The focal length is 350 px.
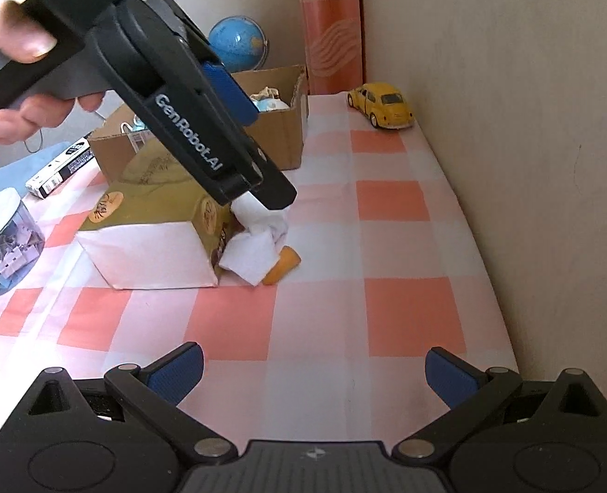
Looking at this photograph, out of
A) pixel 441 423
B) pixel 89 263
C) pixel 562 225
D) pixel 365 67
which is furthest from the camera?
pixel 365 67

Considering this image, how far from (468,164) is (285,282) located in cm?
16.9

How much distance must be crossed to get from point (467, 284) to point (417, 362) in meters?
0.067

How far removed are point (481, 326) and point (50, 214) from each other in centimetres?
46.4

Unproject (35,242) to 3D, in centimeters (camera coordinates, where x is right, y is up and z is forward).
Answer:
(-28.3, 0.9, 28.4)

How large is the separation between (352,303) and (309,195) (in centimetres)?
11.8

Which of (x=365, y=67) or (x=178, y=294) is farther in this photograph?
(x=365, y=67)

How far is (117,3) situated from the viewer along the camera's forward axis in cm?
8.0

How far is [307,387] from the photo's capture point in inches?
6.52

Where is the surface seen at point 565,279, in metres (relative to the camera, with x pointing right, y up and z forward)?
(0.123, -0.014, 0.129)

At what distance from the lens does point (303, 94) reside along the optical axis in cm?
35.5

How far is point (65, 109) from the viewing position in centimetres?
13.0

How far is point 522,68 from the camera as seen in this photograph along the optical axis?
0.147 metres

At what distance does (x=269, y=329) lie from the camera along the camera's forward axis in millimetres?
195

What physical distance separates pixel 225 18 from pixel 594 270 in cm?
118.2

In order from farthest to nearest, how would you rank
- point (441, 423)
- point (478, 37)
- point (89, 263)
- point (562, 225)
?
point (89, 263)
point (478, 37)
point (562, 225)
point (441, 423)

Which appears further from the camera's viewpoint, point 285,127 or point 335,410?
point 285,127

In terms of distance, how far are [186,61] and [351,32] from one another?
799 millimetres

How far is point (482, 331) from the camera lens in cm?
17.5

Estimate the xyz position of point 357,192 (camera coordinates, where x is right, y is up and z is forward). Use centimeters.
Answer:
(4.5, 4.5, 28.4)

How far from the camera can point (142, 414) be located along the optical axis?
6.3 centimetres

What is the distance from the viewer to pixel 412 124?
0.366m
